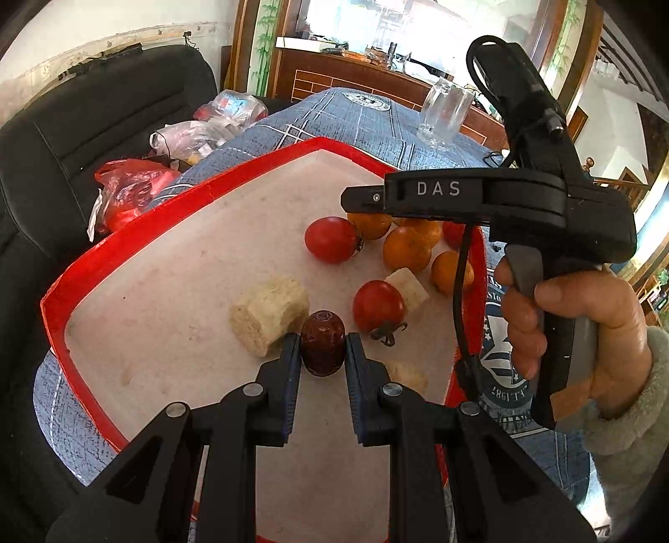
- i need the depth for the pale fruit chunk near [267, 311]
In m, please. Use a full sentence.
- Along the camera's viewing axis, the pale fruit chunk near [267, 311] is 0.111 m out.
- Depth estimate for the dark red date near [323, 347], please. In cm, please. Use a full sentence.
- The dark red date near [323, 347] has a depth from the camera of 10.9 cm.
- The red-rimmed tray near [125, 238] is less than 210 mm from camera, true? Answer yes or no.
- yes
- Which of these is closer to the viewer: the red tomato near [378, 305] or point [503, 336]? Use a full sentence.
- Comparing how far the red tomato near [378, 305] and point [503, 336] are from the camera, the nearer is the red tomato near [378, 305].
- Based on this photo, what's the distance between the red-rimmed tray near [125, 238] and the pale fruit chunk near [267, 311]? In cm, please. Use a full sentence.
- The distance from the red-rimmed tray near [125, 238] to the pale fruit chunk near [267, 311] is 9.6 cm.
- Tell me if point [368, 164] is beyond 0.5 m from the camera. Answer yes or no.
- no
